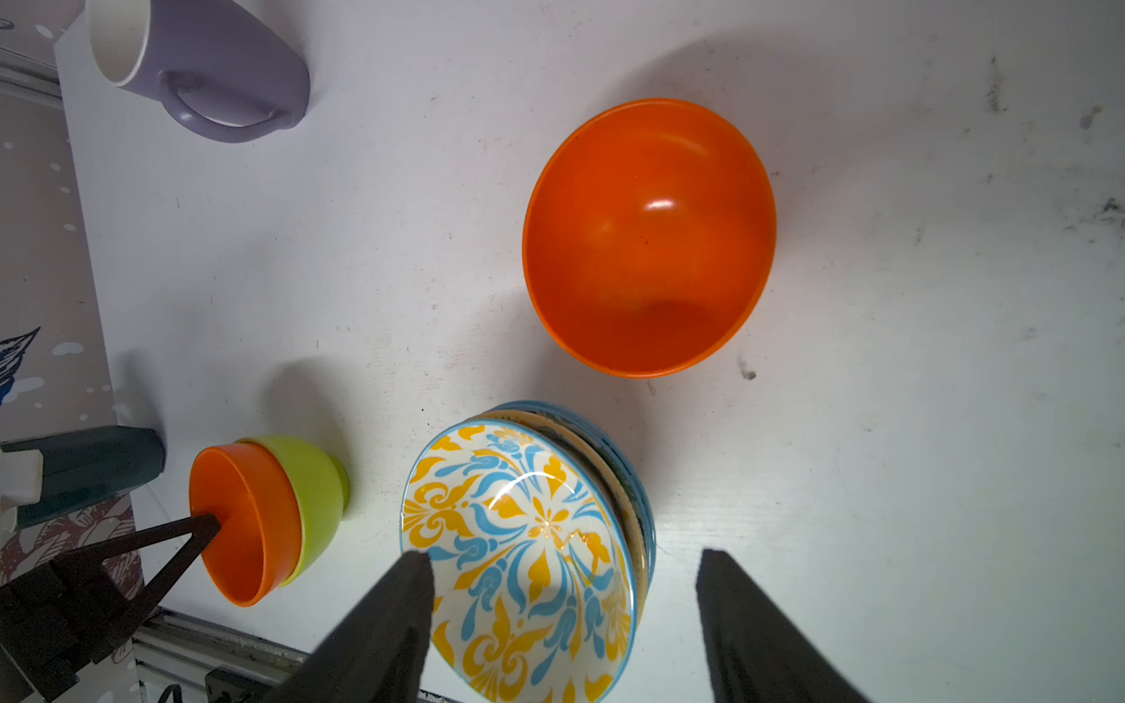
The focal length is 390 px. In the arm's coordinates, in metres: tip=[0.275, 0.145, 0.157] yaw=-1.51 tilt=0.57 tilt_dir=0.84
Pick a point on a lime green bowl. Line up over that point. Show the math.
Lime green bowl: pixel (314, 470)
Spot straight below the gripper: (669, 424)
Error right in the picture ≈ -0.262 m
Error up in the picture ≈ -0.053 m
Picture right, in the arm's axes = (cos(yaw), sin(yaw)) = (cos(-1.51), sin(-1.51)) = (0.061, -0.998)
Picture up, in the arm's axes = (-sin(yaw), cos(yaw)) = (0.998, 0.061)
Move = error right × picture right + error up × picture up = -0.262 × (0.061, -0.998) + (-0.053) × (0.998, 0.061) = (-0.069, 0.258) m
New position = tip + move = (0.275, 0.145) + (-0.069, 0.258) = (0.206, 0.403) m
Length of the move = √((-0.069)² + 0.258²) = 0.267 m
Lined up already (within 0.02 m)? 0.267 ≥ 0.02, so no
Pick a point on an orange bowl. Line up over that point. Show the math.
Orange bowl: pixel (650, 225)
Spot straight below the gripper: (669, 424)
Error right in the picture ≈ -0.011 m
Error up in the picture ≈ 0.104 m
Picture right, in the arm's axes = (cos(yaw), sin(yaw)) = (cos(-1.51), sin(-1.51)) = (0.061, -0.998)
Picture up, in the arm's axes = (-sin(yaw), cos(yaw)) = (0.998, 0.061)
Move = error right × picture right + error up × picture up = -0.011 × (0.061, -0.998) + 0.104 × (0.998, 0.061) = (0.103, 0.017) m
New position = tip + move = (0.275, 0.145) + (0.103, 0.017) = (0.378, 0.162) m
Length of the move = √(0.103² + 0.017²) = 0.104 m
Lined up already (within 0.02 m)? 0.104 ≥ 0.02, so no
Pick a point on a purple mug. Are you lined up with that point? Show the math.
Purple mug: pixel (193, 54)
Spot straight below the gripper: (669, 424)
Error right in the picture ≈ -0.287 m
Error up in the picture ≈ 0.213 m
Picture right, in the arm's axes = (cos(yaw), sin(yaw)) = (cos(-1.51), sin(-1.51)) = (0.061, -0.998)
Picture up, in the arm's axes = (-sin(yaw), cos(yaw)) = (0.998, 0.061)
Move = error right × picture right + error up × picture up = -0.287 × (0.061, -0.998) + 0.213 × (0.998, 0.061) = (0.195, 0.299) m
New position = tip + move = (0.275, 0.145) + (0.195, 0.299) = (0.470, 0.444) m
Length of the move = √(0.195² + 0.299²) = 0.357 m
Lined up (within 0.02 m)? 0.357 ≥ 0.02, so no
